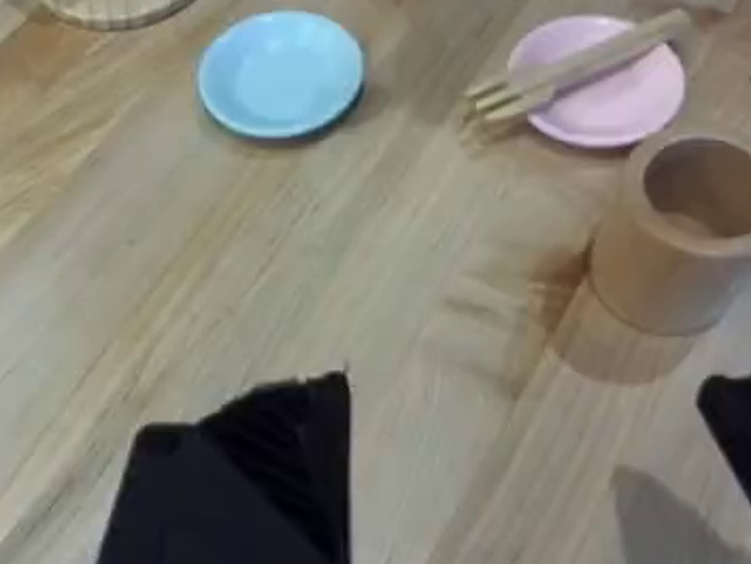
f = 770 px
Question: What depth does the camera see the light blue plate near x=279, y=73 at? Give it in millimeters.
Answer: around 379mm

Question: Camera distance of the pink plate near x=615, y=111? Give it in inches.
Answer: around 13.9in

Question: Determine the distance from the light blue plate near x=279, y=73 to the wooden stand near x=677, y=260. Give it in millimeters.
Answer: around 212mm

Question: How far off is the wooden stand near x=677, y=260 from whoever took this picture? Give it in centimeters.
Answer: around 26.6cm

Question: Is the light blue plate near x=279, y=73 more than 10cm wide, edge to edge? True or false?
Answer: false

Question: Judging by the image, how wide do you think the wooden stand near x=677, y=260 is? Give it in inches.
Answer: around 2.1in

